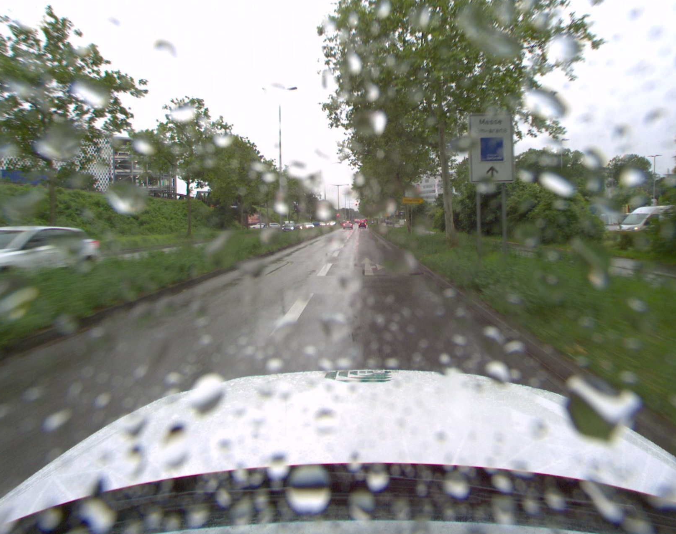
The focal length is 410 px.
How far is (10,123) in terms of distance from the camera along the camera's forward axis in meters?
16.3

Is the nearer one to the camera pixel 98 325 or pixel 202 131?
pixel 98 325

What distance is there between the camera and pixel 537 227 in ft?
75.3

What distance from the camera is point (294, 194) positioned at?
75675 mm

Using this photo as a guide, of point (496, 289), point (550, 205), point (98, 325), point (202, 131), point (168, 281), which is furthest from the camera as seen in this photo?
point (202, 131)

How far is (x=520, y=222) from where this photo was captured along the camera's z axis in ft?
83.2

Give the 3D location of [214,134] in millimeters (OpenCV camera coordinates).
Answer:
(-9218, -9882, 29731)

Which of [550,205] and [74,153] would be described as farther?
[550,205]

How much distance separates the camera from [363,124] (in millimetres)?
13617

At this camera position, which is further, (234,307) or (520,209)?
(520,209)

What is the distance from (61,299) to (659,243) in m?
16.6

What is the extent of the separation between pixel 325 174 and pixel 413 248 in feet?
148

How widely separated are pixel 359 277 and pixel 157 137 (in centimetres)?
2594

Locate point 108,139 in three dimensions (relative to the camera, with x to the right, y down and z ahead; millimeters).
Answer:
(-12190, -6745, 21366)

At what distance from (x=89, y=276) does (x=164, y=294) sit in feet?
6.29

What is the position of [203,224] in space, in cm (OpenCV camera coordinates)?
(-2245, -719, 6829)

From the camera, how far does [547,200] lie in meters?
21.3

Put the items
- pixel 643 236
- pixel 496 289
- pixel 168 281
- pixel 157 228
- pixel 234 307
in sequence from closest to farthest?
pixel 496 289 → pixel 234 307 → pixel 168 281 → pixel 643 236 → pixel 157 228

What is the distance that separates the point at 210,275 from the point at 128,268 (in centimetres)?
300

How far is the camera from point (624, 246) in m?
17.4

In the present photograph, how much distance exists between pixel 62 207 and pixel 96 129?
24.4 metres

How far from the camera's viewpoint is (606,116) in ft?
28.2

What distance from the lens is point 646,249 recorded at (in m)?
15.2
